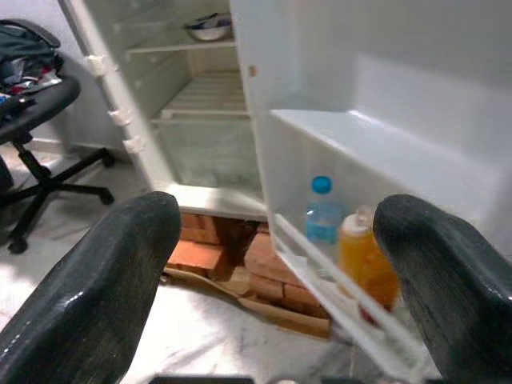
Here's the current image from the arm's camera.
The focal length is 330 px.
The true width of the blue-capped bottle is 6 cm.
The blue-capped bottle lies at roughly 53 cm from the camera.
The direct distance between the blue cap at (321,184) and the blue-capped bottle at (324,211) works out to 5 cm.
